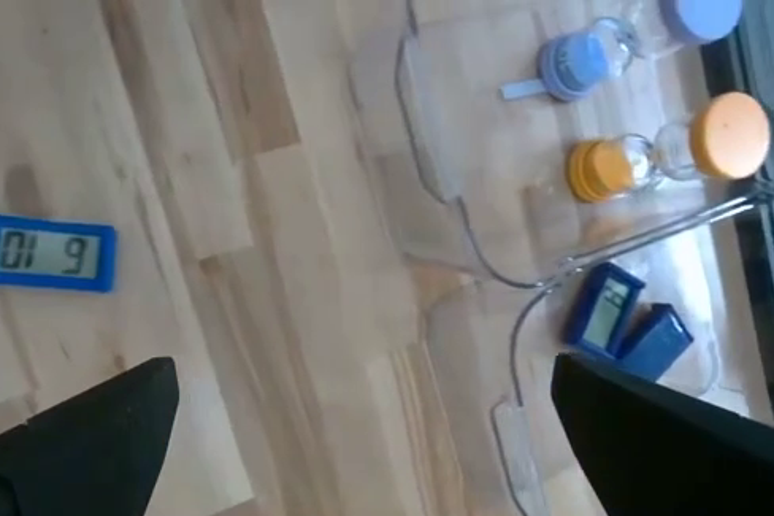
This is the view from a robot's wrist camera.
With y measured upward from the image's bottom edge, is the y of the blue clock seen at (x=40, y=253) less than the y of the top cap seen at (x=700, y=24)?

yes

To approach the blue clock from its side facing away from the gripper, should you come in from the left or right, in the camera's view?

left

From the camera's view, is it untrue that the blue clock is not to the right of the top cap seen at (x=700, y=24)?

no

